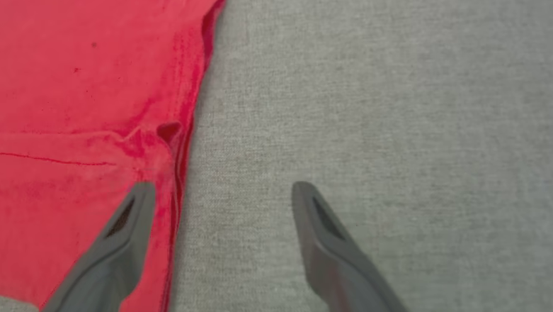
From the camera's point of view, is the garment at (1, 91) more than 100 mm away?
Yes.

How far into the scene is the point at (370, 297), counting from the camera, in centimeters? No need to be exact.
Approx. 7 cm.

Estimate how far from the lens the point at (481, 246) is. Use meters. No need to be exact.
Approx. 0.14 m.

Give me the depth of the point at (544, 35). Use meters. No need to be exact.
Approx. 0.18 m.

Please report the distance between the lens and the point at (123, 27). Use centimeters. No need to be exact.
Approx. 20 cm.

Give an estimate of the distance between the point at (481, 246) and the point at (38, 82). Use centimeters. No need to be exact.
Approx. 23 cm.

